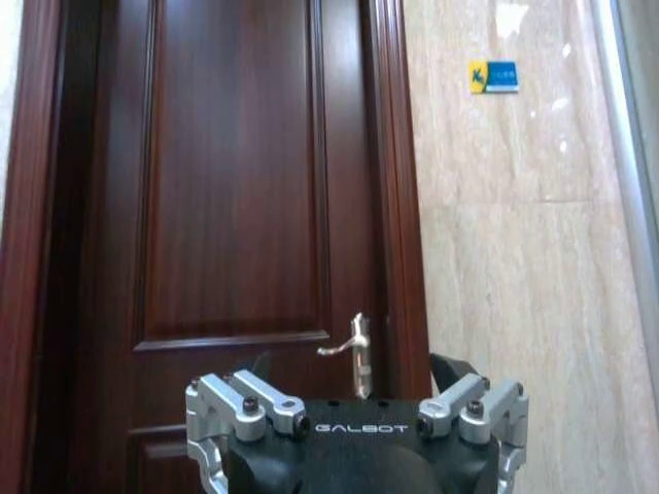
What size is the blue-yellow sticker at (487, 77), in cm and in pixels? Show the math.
Actual size: about 11.9 cm
Opposite edges: (470, 77), (517, 77)
Size in pixels = 517 - 470 = 47 px
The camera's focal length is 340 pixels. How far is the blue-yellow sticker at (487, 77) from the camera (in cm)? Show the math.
Depth = focal length * actual size / size in pixels = 340 * 11.9 / 47 = 86.1 cm
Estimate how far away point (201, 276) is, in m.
0.779
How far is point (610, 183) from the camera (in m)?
0.787
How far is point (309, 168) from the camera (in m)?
0.840
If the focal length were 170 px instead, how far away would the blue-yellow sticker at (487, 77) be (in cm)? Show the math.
Depth = focal length * actual size / size in pixels = 170 * 11.9 / 47 = 43.0 cm
